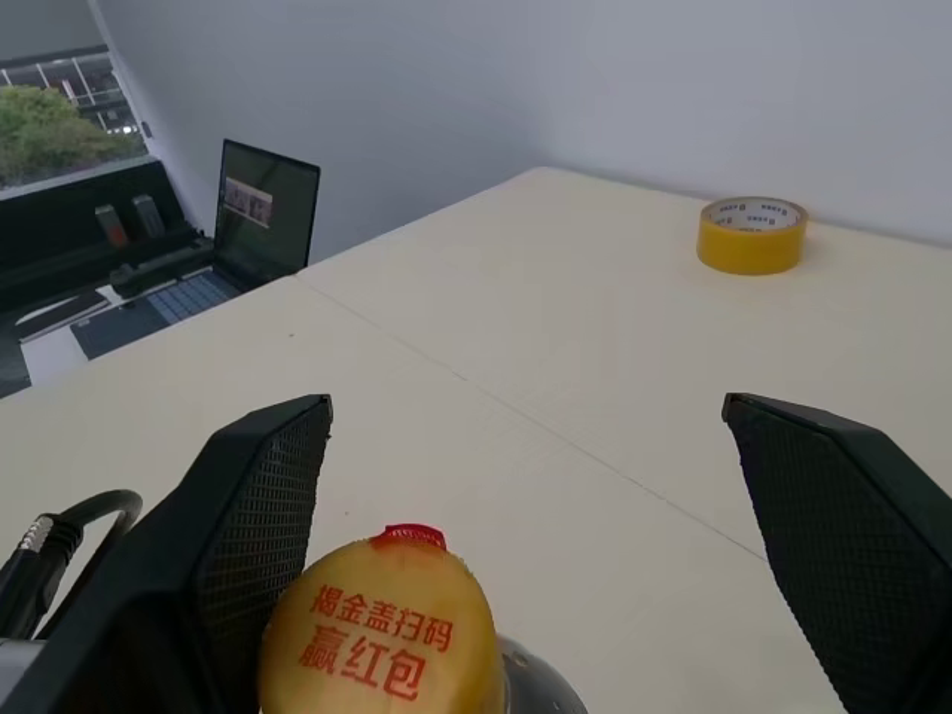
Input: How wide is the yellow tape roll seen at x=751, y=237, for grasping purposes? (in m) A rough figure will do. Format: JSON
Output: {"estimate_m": 0.08}
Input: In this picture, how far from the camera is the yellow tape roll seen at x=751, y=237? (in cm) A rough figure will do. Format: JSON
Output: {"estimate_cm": 48}
